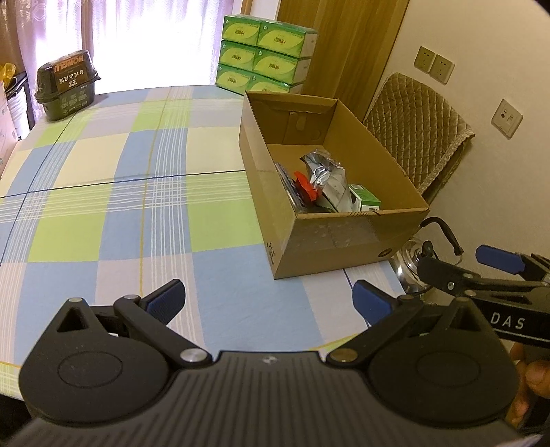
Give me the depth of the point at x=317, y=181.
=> Approx. 40.8cm.
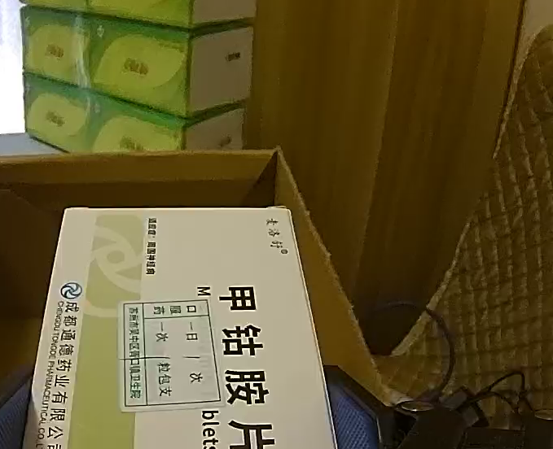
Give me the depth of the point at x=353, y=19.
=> Approx. 74.6cm.
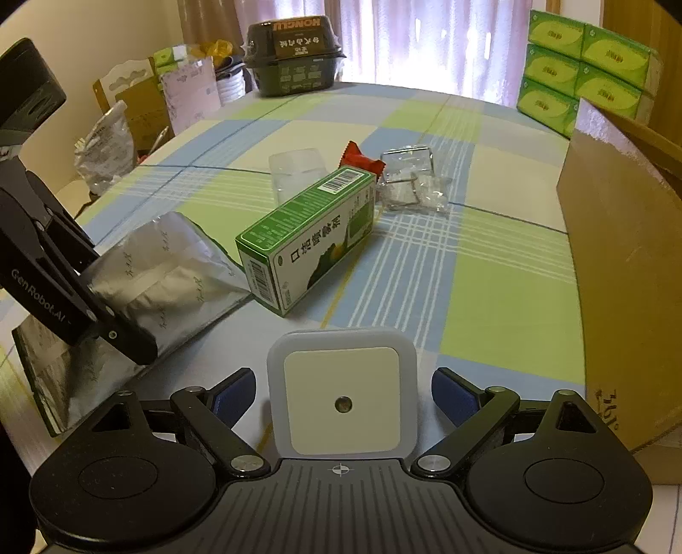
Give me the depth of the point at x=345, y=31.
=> Approx. 110.3cm.
